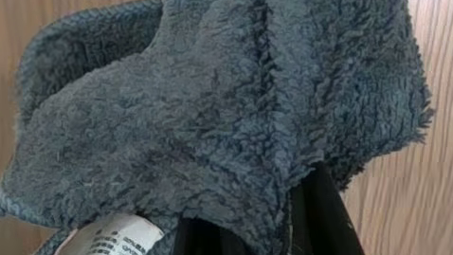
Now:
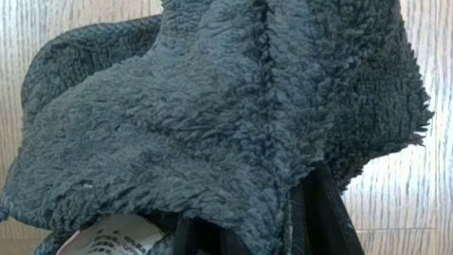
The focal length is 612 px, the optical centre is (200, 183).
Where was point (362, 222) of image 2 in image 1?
[395, 170]
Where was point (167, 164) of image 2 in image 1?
moved
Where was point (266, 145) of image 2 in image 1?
moved
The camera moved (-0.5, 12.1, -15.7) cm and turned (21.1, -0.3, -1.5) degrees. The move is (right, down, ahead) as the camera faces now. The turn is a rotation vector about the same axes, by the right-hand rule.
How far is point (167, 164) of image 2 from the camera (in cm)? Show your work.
Match in image 1: it moved, so can't triangulate
Estimated depth ≈ 11.4 cm
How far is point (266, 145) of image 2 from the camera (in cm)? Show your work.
Match in image 1: it moved, so can't triangulate
Estimated depth ≈ 11.2 cm
